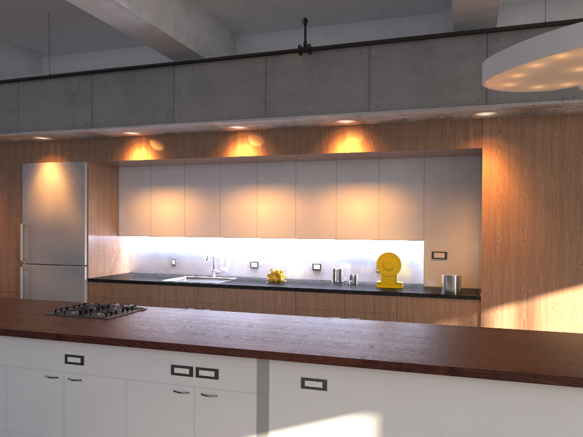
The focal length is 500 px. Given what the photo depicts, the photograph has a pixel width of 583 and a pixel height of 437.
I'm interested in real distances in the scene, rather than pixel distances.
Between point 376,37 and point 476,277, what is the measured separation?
2828 mm

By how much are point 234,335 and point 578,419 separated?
2075mm

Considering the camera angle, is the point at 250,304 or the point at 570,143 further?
the point at 250,304

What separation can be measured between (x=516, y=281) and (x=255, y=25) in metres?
3.93

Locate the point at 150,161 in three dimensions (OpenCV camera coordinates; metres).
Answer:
(-1.92, -0.80, 5.92)

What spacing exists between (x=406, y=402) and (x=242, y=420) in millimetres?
1037

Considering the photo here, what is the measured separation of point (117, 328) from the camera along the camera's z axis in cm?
360

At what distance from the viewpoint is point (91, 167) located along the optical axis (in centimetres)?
607

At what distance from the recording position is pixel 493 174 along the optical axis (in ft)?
15.4

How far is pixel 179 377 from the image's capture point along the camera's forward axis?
3282 mm

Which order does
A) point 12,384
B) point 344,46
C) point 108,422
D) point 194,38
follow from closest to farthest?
point 108,422 < point 12,384 < point 344,46 < point 194,38

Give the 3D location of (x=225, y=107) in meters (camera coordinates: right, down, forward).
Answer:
(-0.86, -1.20, 4.95)

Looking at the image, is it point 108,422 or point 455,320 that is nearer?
point 108,422

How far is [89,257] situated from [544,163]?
509 centimetres

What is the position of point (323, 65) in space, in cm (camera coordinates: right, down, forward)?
(9, -152, 466)

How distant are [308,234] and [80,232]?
273 centimetres

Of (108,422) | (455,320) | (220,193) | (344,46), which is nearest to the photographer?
(108,422)

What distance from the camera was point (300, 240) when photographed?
6.08m

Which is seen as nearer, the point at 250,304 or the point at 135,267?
the point at 250,304

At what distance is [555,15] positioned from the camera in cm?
504

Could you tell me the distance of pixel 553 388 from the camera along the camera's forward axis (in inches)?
104

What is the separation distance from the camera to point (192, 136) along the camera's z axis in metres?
5.61

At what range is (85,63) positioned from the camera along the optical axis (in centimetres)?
669
